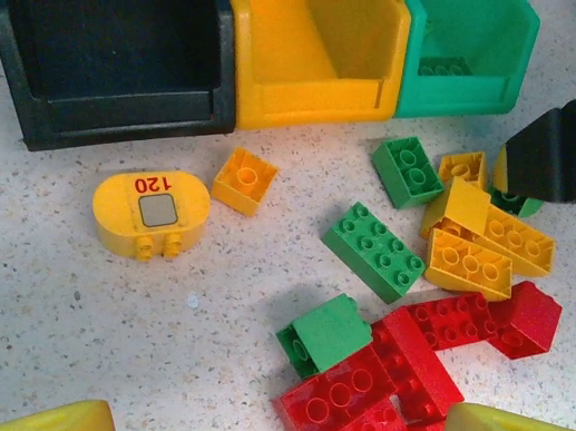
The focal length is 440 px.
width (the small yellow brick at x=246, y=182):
3.3 cm
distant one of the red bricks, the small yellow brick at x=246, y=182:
the small yellow brick
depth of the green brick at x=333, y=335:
23.8 cm
